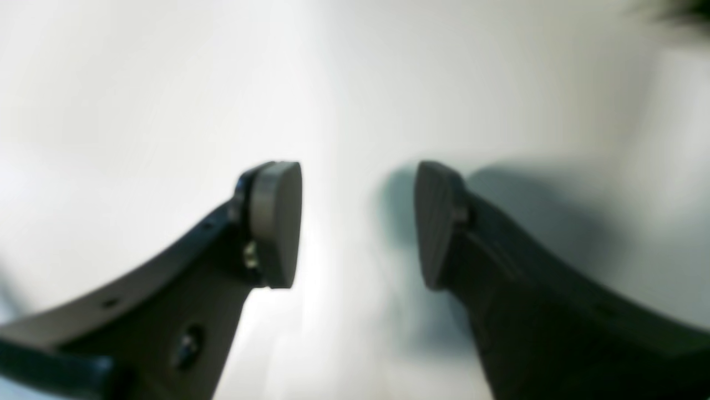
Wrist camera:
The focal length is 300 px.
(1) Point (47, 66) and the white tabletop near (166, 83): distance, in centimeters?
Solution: 11.1
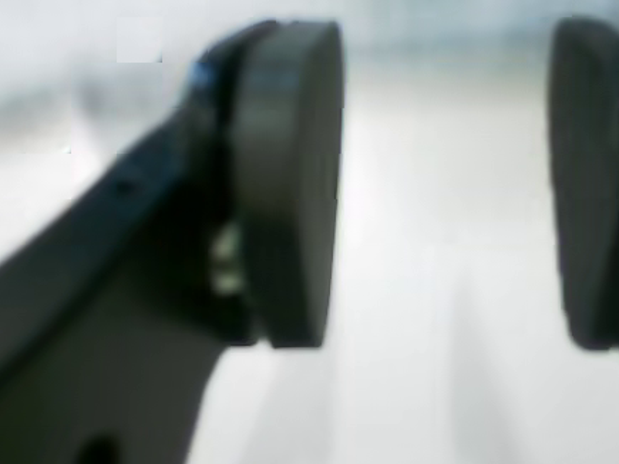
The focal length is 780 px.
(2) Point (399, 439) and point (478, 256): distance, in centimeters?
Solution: 5.7
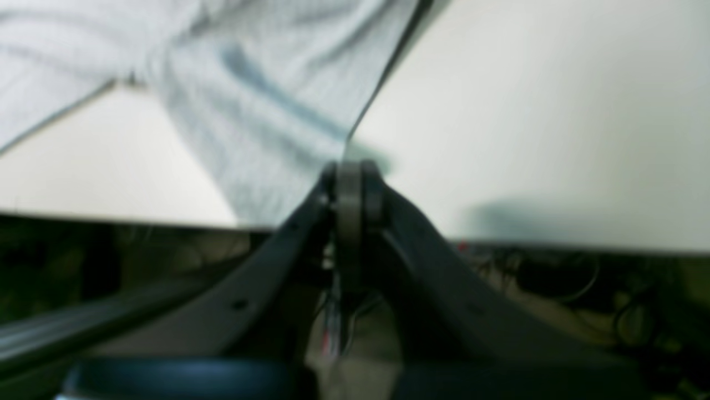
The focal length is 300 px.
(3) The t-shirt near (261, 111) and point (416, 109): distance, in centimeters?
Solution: 9.8
